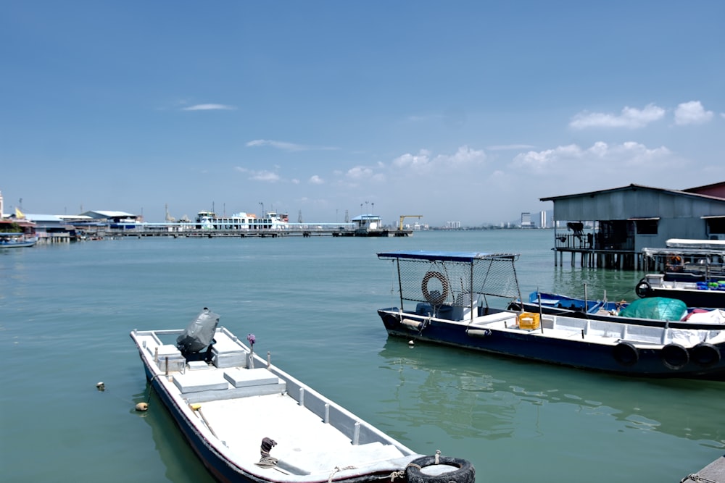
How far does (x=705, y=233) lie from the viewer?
120 ft

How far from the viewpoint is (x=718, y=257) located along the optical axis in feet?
114

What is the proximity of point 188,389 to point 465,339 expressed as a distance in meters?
9.35

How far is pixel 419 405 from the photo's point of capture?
1259cm

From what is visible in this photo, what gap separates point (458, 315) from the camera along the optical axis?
17828mm

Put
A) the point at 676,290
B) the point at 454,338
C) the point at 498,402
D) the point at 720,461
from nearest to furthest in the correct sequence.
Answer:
the point at 720,461
the point at 498,402
the point at 454,338
the point at 676,290

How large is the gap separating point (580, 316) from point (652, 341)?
2.78m

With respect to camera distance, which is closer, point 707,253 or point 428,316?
point 428,316

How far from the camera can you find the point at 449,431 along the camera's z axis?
1091 centimetres

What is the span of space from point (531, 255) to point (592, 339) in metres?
61.8

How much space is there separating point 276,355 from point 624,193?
33.1 m

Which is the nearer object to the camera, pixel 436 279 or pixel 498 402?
pixel 498 402

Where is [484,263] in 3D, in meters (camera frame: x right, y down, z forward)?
(4.21, 0.78, 18.31)

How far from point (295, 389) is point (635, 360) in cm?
885

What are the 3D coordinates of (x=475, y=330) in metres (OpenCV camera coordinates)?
(3.51, 2.76, 16.42)

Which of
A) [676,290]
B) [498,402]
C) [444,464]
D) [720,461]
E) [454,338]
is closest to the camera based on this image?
[444,464]

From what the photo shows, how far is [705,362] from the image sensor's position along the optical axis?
42.2 feet

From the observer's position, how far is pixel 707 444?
1007 cm

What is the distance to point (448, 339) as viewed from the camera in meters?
17.5

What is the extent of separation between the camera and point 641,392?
13.0 m

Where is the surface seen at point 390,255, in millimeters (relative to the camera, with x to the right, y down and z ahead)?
(1000, 493, 19016)

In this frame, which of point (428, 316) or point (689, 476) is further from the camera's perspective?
point (428, 316)

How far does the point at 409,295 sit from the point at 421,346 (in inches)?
83.4
